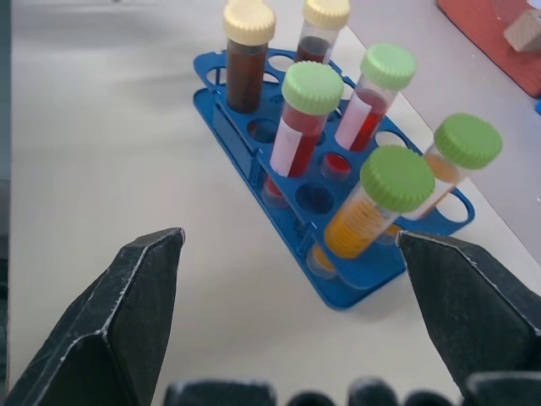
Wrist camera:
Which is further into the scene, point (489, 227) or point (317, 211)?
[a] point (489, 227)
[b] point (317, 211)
[a] point (489, 227)
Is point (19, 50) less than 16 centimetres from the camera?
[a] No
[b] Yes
[a] No
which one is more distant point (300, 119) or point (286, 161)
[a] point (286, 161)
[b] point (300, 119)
[a] point (286, 161)
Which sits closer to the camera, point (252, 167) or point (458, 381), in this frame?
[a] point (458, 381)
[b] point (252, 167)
[a] point (458, 381)
